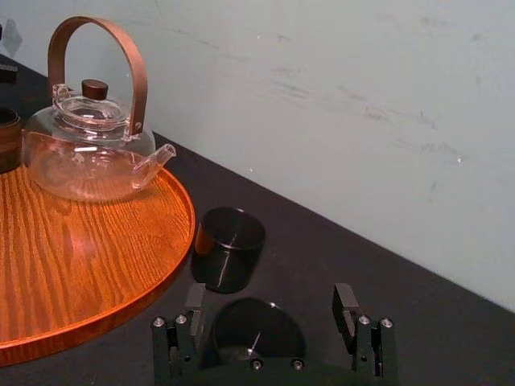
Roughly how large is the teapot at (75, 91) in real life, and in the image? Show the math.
Physical span ≈ 18.6 cm
Edges: (54, 31), (114, 198)
Span in the image = sqrt((114 - 54)^2 + (198 - 31)^2) = 177 px
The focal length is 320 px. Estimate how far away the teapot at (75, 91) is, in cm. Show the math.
Depth = focal length * physical span / span in the image = 320 * 18.6 / 177 = 33.6 cm
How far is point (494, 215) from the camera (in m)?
0.41
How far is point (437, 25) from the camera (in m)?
0.37
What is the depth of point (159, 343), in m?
0.14
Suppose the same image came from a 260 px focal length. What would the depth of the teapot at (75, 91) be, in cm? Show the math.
Depth = focal length * physical span / span in the image = 260 * 18.6 / 177 = 27.3 cm
